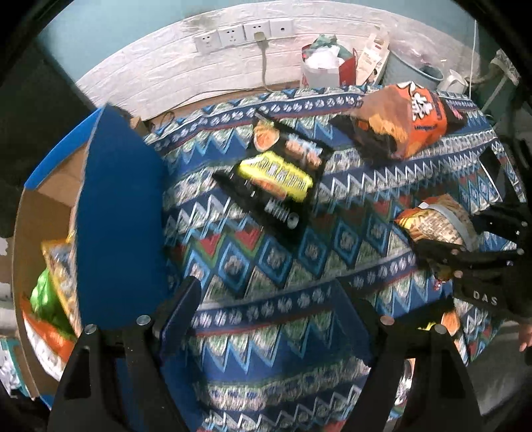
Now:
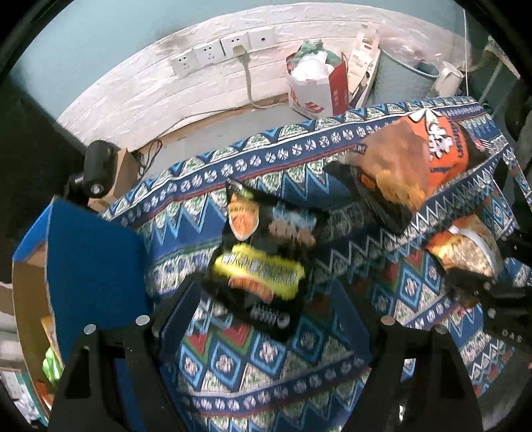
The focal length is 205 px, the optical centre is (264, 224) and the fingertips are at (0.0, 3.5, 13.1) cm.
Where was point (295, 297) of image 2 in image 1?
[304, 201]
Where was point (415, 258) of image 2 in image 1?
[405, 200]
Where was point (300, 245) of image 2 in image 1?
[309, 162]
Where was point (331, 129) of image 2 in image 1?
[336, 94]
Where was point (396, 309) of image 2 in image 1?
[390, 239]
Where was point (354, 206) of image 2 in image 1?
[353, 151]
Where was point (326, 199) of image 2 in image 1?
[329, 142]
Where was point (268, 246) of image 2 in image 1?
[285, 155]
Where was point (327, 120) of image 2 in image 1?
[334, 88]
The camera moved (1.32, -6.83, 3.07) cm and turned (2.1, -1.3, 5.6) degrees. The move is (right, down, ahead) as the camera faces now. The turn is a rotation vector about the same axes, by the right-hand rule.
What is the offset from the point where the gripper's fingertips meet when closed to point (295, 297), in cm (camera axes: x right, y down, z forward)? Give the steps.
In image 1: (304, 201)
Lens distortion: small
Corrected for the turn = (304, 201) rotated by (-2.1, 1.3, -5.6) degrees = (307, 204)
Disparity in y = 204 - 297 = -93 px
Pixels from centre = 204 - 224 = -20 px
Depth = (focal length * move down - pixels from centre * move ahead) / disparity = (205 * (-6.83) - (-20) * 3.07) / (-93) = (-1400.15 - (-61.4)) / (-93) = -1338.75 / (-93) = 14.4 cm
Right of the camera: about 2.3 cm
Down from the camera: about 5.5 cm
From the fingertips = (right, down, depth) - fingertips = (2.3, 5.5, 14.4) - (0.0, 3.5, 13.1) = (2.3, 2.0, 1.3) cm
If I closed now, would that point be between the fingertips? no
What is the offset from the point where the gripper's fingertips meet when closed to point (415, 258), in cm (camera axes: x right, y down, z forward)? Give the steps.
In image 1: (405, 200)
Lens distortion: too large to triangulate
Depth: about 15.7 cm
Right of the camera: about 14.7 cm
Down from the camera: about 3.3 cm
From the fingertips = (right, down, depth) - fingertips = (14.7, 3.3, 15.7) - (0.0, 3.5, 13.1) = (14.7, -0.2, 2.6) cm
If I closed now, would that point be between the fingertips? no
